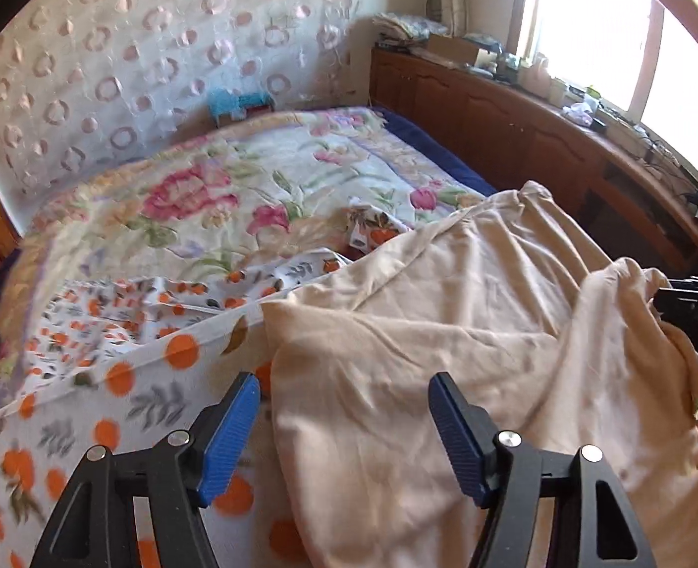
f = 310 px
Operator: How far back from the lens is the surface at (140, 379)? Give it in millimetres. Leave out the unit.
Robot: 126
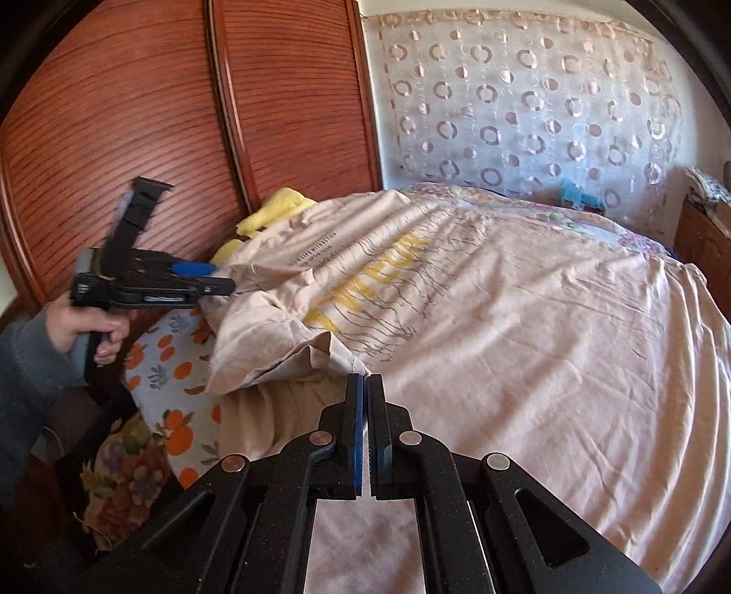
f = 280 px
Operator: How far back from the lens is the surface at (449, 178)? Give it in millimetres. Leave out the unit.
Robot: 1903
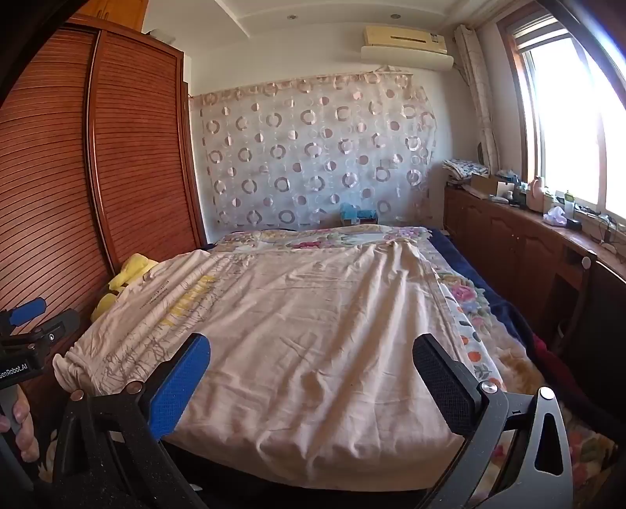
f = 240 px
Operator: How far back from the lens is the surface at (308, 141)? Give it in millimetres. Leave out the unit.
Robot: 1955
